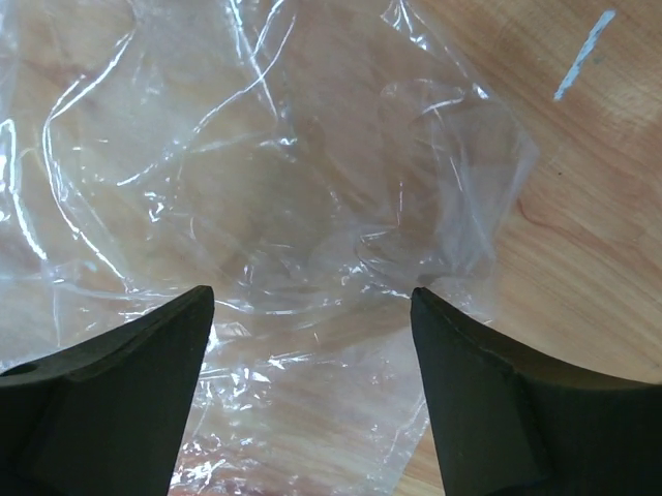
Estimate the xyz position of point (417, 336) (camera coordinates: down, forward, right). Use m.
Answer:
(0.032, 0.140, 0.031)

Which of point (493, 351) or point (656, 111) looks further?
point (656, 111)

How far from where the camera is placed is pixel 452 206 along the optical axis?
14.2 cm

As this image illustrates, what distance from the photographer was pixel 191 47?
0.121 m

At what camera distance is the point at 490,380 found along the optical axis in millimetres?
78

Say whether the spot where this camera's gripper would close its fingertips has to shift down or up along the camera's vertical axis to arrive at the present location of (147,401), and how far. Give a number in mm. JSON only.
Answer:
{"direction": "down", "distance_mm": 18}

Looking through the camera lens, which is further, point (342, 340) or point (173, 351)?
point (342, 340)

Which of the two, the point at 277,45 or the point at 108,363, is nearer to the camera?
the point at 108,363

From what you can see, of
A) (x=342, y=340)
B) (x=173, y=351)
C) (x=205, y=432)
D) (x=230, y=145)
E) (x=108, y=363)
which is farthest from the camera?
(x=205, y=432)

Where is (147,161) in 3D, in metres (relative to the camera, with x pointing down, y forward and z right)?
(-0.029, 0.138, -0.062)

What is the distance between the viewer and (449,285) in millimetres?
157

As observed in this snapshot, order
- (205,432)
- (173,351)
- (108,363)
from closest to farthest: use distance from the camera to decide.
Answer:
(108,363)
(173,351)
(205,432)

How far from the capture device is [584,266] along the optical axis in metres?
0.151

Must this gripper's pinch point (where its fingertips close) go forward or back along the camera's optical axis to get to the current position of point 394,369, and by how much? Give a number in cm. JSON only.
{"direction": "forward", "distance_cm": 2.9}

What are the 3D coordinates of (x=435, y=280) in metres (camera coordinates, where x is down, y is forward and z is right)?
(0.014, 0.156, 0.042)

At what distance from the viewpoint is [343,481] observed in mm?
216

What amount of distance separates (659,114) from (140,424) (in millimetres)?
172

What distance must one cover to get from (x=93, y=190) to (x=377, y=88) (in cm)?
10.5

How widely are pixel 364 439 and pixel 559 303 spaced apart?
0.112m

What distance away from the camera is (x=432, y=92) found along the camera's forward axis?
125mm

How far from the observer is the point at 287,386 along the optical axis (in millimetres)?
185

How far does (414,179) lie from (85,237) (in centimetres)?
12.4

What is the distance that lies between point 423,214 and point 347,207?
27mm

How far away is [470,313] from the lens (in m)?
0.163

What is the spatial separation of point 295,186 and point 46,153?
0.087 metres

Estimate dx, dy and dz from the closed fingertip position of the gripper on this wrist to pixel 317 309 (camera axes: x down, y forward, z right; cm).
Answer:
(0.7, 1.5, 0.2)

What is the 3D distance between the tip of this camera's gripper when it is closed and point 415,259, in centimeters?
4.2
